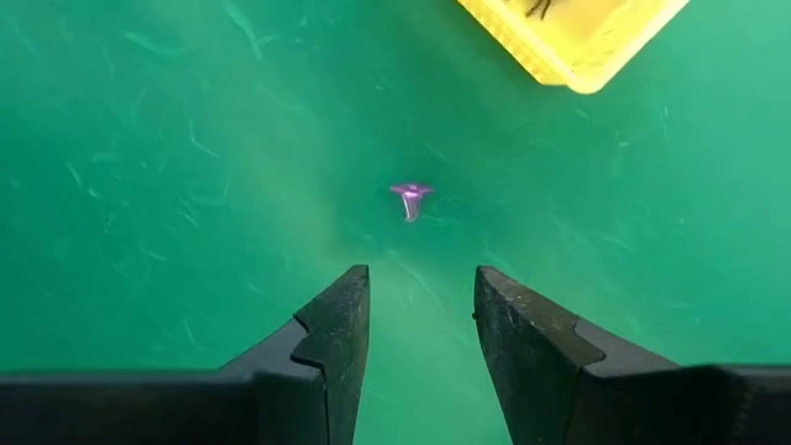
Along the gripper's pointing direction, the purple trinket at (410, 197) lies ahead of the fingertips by 12.6 cm.
